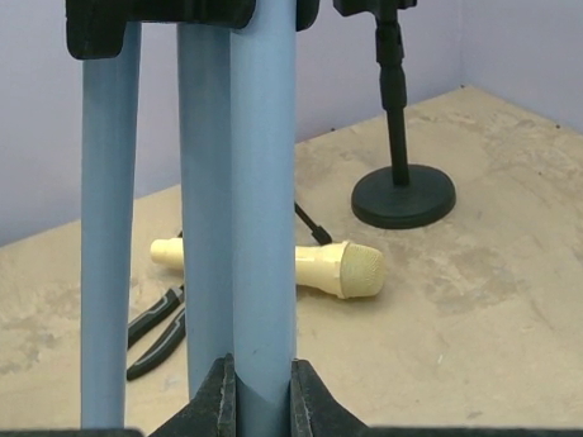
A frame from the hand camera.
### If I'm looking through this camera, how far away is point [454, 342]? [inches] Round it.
I'd estimate 17 inches.

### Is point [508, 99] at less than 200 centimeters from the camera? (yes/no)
yes

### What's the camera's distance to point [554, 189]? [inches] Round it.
Estimated at 22 inches.

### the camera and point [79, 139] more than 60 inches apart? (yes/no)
no

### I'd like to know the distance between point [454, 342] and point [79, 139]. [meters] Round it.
It comes to 0.51 meters.

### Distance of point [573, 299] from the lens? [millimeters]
Roughly 441 millimeters from the viewpoint.

